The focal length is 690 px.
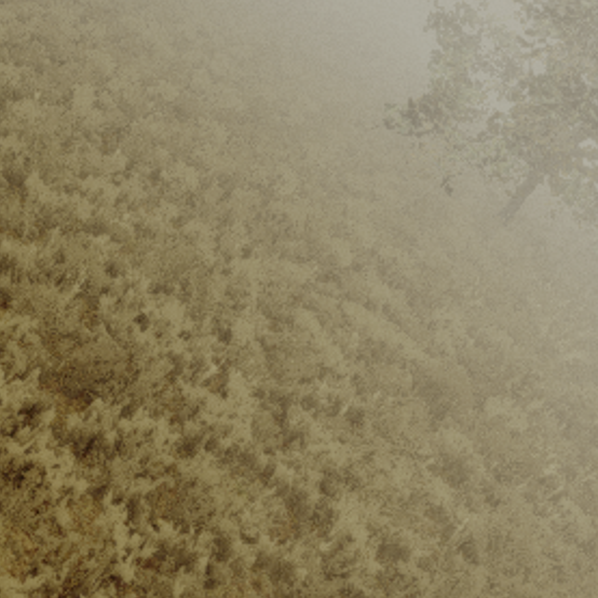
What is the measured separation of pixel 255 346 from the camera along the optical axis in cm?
808

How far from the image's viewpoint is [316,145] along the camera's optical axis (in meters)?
14.7

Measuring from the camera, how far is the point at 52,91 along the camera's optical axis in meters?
9.53

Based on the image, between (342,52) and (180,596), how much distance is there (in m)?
26.3

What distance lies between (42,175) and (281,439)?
4160mm

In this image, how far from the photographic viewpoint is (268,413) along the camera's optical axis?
7.04 m

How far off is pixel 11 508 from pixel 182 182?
5.82m

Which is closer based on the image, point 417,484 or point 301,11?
point 417,484

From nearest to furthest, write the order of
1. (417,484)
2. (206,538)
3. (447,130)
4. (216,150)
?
1. (206,538)
2. (417,484)
3. (216,150)
4. (447,130)

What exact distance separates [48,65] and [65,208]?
3.39 metres

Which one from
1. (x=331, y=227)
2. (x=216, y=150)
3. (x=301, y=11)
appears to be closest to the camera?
(x=216, y=150)

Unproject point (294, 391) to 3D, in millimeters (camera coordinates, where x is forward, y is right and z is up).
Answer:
(8049, -111, -957)

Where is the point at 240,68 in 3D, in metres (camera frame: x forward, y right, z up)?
(17.09, -1.45, 5.91)

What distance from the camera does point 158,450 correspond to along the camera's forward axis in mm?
5887

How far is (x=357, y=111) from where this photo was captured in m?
20.7

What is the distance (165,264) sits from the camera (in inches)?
318

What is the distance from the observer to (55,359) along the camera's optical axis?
5.89 metres

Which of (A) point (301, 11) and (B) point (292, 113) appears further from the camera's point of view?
(A) point (301, 11)

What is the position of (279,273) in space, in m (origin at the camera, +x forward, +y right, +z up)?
(9.87, -0.31, 0.40)

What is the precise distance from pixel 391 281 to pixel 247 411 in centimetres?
621

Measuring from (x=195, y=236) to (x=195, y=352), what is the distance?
220 cm

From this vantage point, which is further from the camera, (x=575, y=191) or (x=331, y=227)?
(x=575, y=191)

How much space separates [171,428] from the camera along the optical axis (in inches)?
254
